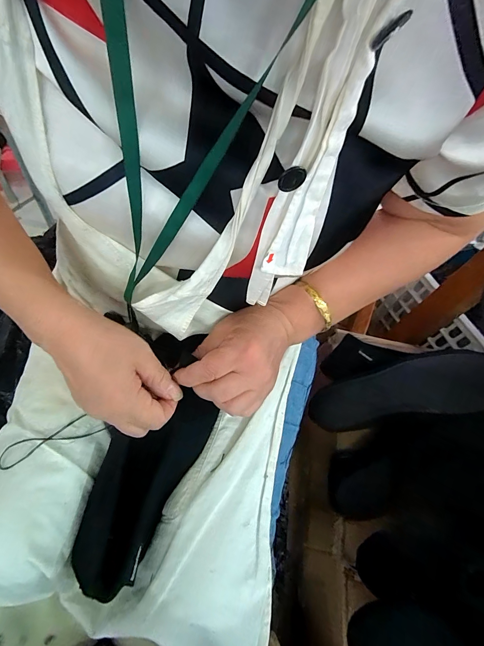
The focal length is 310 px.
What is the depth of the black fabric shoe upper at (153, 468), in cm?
29.9
